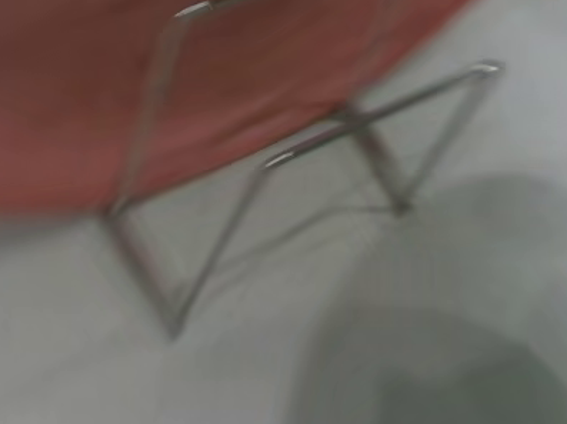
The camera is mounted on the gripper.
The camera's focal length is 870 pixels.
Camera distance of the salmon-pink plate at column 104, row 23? The salmon-pink plate at column 104, row 23 sits about 207 mm away.
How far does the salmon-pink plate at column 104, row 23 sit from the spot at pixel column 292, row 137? About 50 mm apart.
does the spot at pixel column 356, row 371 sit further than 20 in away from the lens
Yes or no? No.
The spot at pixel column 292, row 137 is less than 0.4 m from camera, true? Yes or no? Yes.
